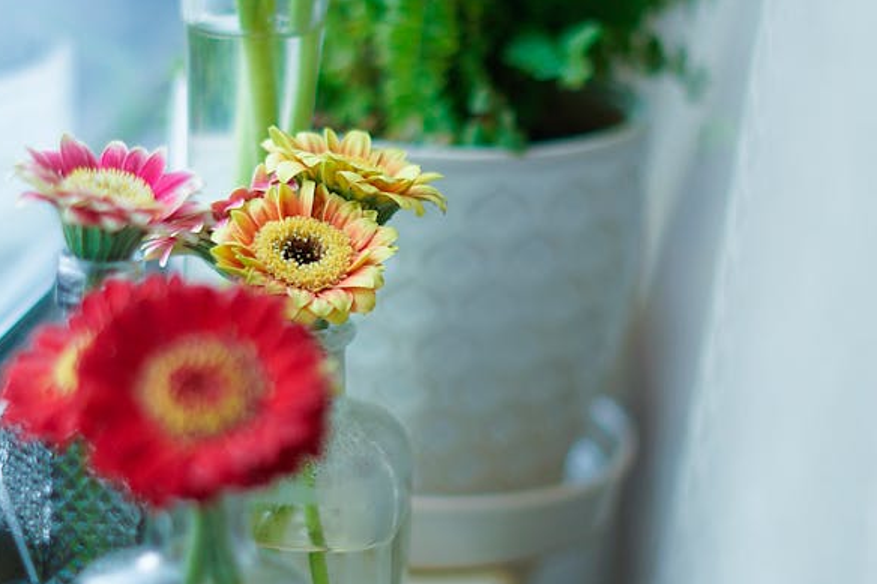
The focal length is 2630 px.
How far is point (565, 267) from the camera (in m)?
1.029
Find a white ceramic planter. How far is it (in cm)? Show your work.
Location: (508, 308)
Edges: (430, 491), (578, 140)
Span in pixels = √((578 − 430)² + (491 − 140)²) = 381 px
True span ≈ 14.9 cm
Distance = focal length × true span / span in pixels = 2630 × 14.9 / 381 = 102.9 cm
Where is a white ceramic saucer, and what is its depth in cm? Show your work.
Location: (530, 506)
Edges: (410, 563), (637, 446)
Span in pixels = √((637 − 410)² + (563 − 446)²) = 255 px
True span ≈ 10.3 cm
Distance = focal length × true span / span in pixels = 2630 × 10.3 / 255 = 106.2 cm
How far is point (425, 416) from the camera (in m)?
1.035
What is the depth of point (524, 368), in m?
1.036
